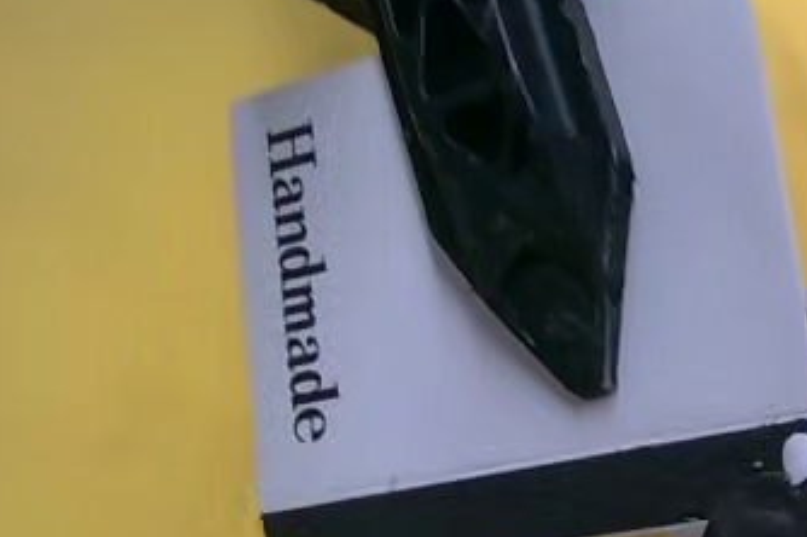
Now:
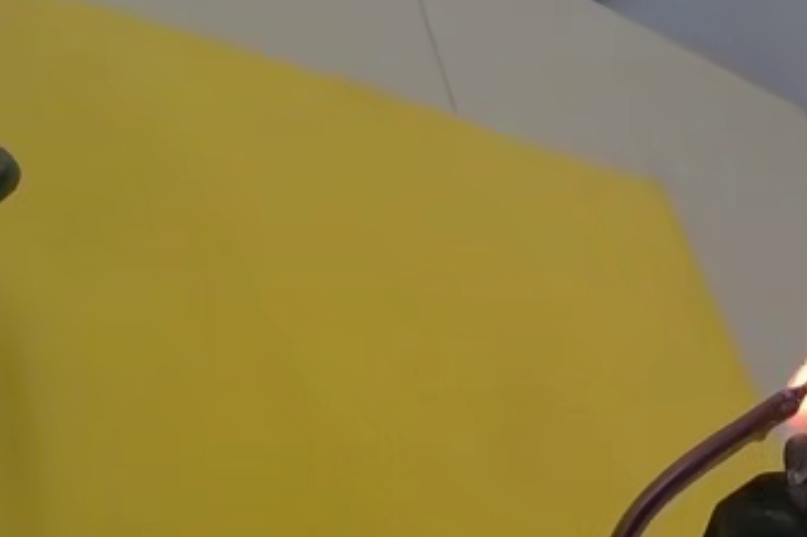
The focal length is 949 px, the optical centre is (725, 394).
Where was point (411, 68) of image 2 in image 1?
out of view
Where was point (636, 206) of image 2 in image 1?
out of view
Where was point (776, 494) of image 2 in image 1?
on the gripper
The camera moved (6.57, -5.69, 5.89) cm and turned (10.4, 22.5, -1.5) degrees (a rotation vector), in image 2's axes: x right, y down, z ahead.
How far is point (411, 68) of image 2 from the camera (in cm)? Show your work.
Match in image 1: out of view, so can't triangulate
Depth by eye ≈ 43.4 cm
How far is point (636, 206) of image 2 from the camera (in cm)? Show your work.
Match in image 1: out of view, so can't triangulate
Depth by eye ≈ 48.9 cm
